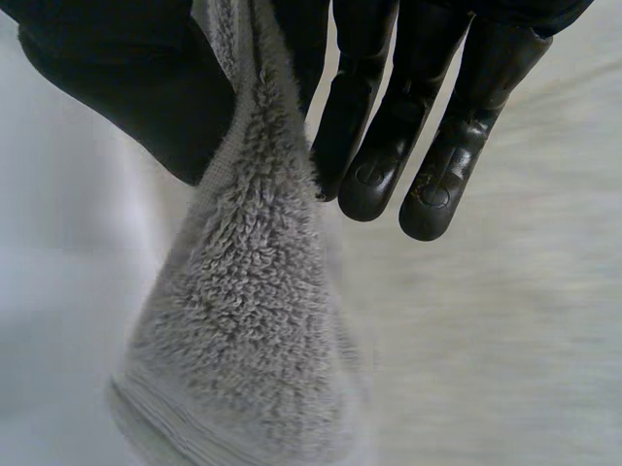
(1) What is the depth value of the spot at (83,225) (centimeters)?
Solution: 50.0cm
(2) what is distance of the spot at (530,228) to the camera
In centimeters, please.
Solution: 58.6cm
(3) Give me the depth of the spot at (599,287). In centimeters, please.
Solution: 55.3cm
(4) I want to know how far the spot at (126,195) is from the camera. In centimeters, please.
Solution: 62.8cm
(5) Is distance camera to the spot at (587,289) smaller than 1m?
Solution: yep
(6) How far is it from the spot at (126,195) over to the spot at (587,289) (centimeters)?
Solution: 72.6cm
